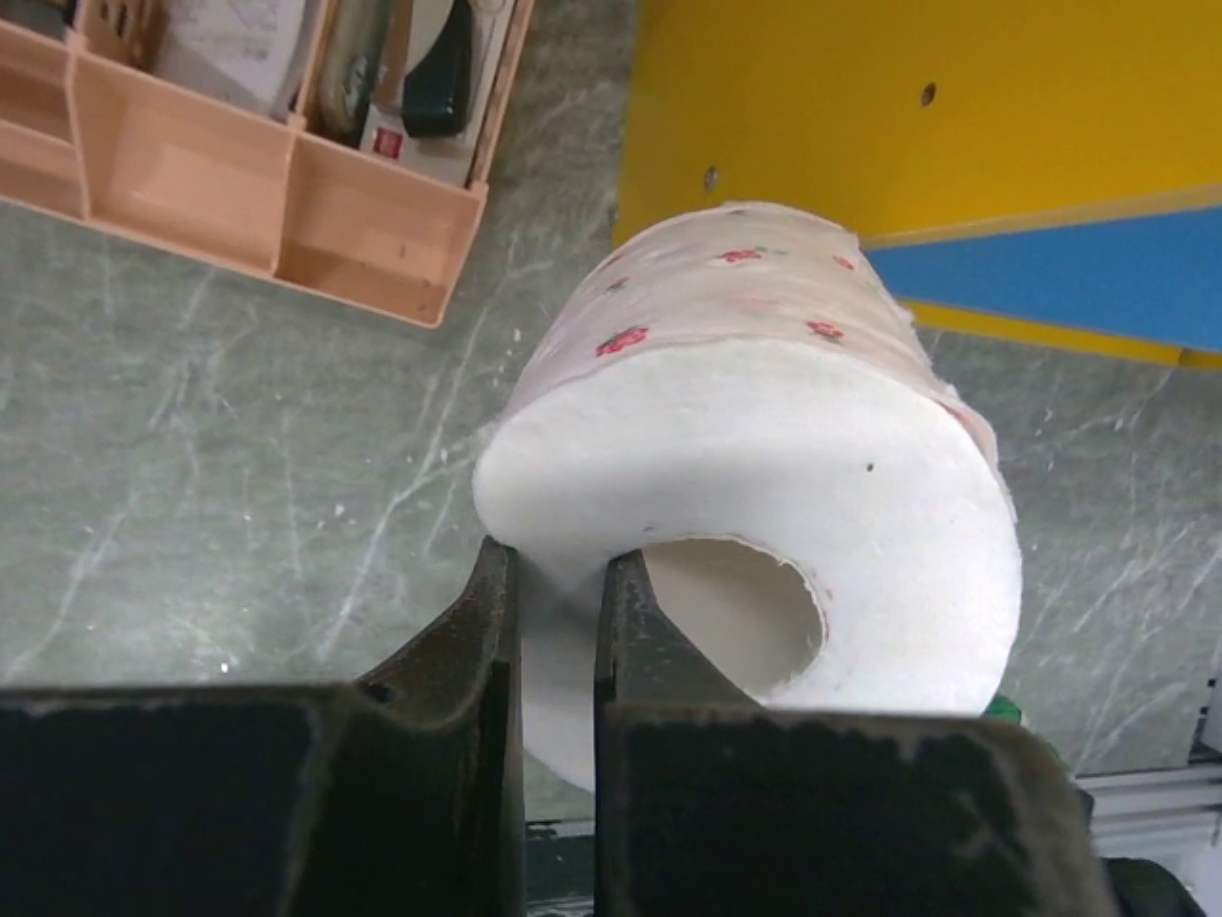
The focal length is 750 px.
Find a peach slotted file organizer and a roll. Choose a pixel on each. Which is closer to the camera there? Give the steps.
Peach slotted file organizer: at (117, 151), depth ~ 34.4 cm
Roll: at (732, 409), depth ~ 11.4 cm
Comparison: 11.4 < 34.4
Answer: roll
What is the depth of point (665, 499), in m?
0.124
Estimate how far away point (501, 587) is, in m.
0.114
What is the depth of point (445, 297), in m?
0.377
